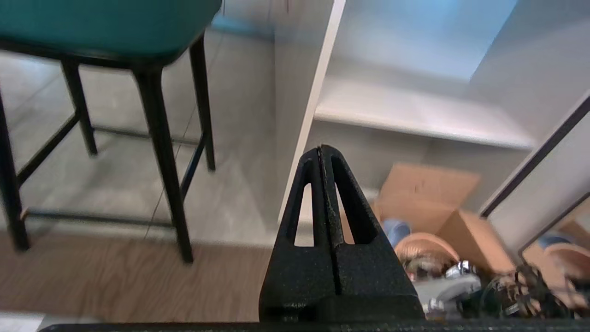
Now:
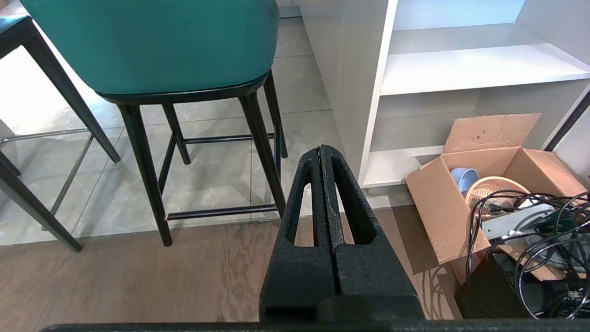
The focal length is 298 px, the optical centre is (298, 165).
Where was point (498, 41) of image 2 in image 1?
[450, 93]
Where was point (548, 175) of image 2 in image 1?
[480, 245]
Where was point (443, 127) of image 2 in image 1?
[383, 171]
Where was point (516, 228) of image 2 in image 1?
[438, 298]
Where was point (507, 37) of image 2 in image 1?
[460, 92]
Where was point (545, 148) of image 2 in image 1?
[481, 214]
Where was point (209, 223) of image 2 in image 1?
[91, 230]
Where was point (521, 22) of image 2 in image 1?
[474, 82]
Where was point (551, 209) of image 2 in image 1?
[477, 283]
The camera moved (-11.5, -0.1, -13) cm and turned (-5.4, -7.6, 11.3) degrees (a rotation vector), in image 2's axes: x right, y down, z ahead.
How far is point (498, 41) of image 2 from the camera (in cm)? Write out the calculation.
In image 1: (450, 93)
Lens distortion: small
With the camera's turn undone = (450, 93) rotated by (5.4, 7.6, -11.3) degrees = (487, 19)
Shift in y = 19 - 41 = -22 px
Pixels from centre = 19 - 165 = -146 px
Depth = (focal length * move down - pixels from centre * move ahead) / shift = (298 * (-0.1) - (-146) * (-13)) / (-22) = (-29.8 - 1898) / (-22) = -1927.8 / (-22) = 87.6 cm
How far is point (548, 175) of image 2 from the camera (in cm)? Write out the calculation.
In image 1: (480, 245)
Lens distortion: small
With the camera's turn undone = (480, 245) rotated by (5.4, 7.6, -11.3) degrees = (547, 178)
Shift in y = 178 - 175 = 3 px, too small to triangulate
Depth: about 84.0 cm
